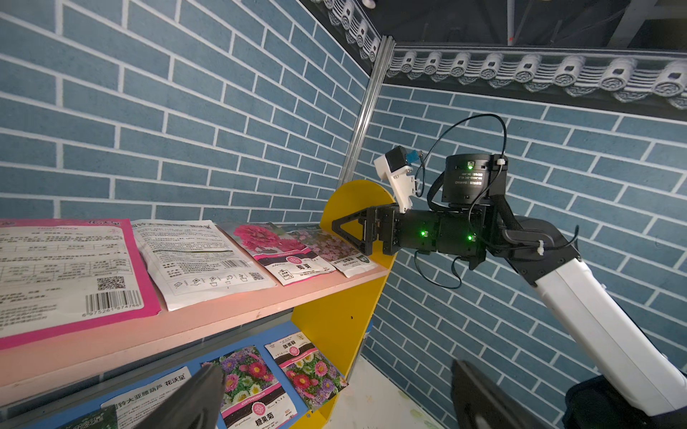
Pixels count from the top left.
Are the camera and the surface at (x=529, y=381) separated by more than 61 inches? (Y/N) N.
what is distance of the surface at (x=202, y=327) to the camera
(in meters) ~0.199 meters.
